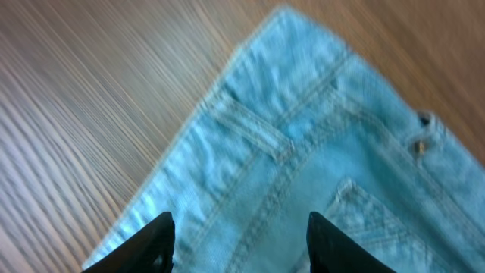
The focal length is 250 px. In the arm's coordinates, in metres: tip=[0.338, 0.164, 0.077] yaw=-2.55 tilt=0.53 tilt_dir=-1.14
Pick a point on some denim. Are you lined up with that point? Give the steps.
Denim: pixel (293, 146)
Where the gripper would land: (230, 190)
Offset right in the picture ≈ 0.048 m
Offset up in the picture ≈ 0.033 m
Picture right, in the arm's axes = (cos(yaw), sin(yaw)) = (cos(-2.55), sin(-2.55)) = (-0.830, -0.558)
Picture up, in the arm's axes = (-sin(yaw), cos(yaw)) = (0.558, -0.830)
Move = offset right * picture right + offset up * picture up = 0.048 * (-0.830, -0.558) + 0.033 * (0.558, -0.830) = (-0.021, -0.054) m
New position = tip + move = (0.338, 0.164) + (-0.021, -0.054) = (0.317, 0.110) m
Length of the move = sqrt((-0.021)^2 + (-0.054)^2) = 0.058 m
Lined up (within 0.02 m)? 0.058 >= 0.02, so no
